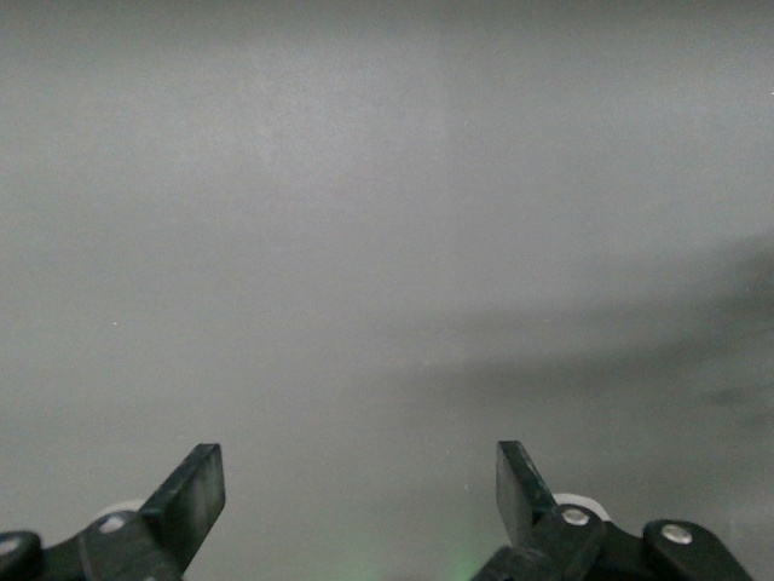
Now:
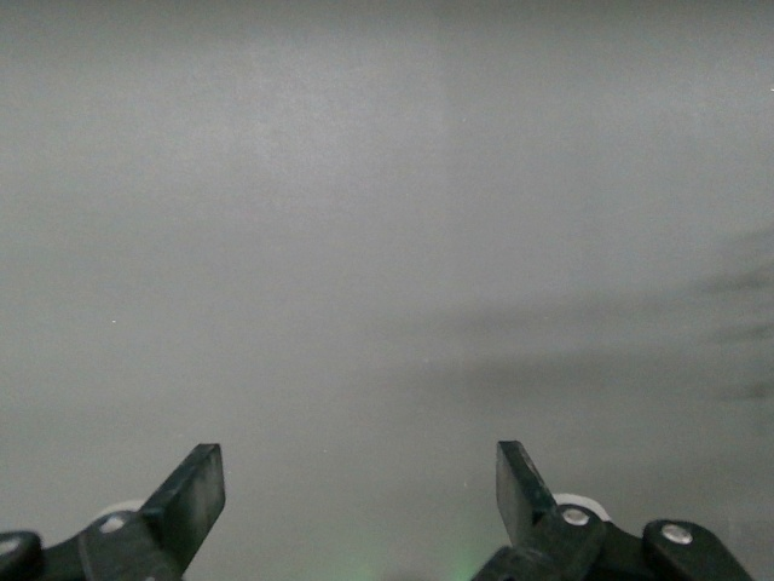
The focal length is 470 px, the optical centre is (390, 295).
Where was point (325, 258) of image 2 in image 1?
[327, 260]
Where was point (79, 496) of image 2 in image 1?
[80, 498]
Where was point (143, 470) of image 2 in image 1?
[144, 471]
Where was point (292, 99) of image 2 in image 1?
[293, 102]
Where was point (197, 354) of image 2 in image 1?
[199, 356]
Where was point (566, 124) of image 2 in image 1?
[567, 127]
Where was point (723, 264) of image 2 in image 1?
[723, 267]
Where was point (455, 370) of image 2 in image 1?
[456, 373]
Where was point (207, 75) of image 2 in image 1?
[208, 77]
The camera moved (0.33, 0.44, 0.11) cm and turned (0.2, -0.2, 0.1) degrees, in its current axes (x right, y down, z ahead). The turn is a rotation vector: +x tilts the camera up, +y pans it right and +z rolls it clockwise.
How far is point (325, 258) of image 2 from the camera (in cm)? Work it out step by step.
Match in image 1: (327, 260)
Lens distortion: small
Corrected for the turn = (327, 260) rotated by (-0.2, 0.2, -0.1) degrees = (329, 262)
Parallax in x = 329 − 325 = 4 px, too small to triangulate
Depth ≈ 57.0 cm
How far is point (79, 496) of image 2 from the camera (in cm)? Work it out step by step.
Match in image 1: (80, 498)
Lens distortion: small
Corrected for the turn = (80, 498) rotated by (-0.2, 0.2, -0.1) degrees = (82, 500)
Parallax in y = 500 − 496 = 4 px, too small to triangulate
Depth ≈ 64.1 cm
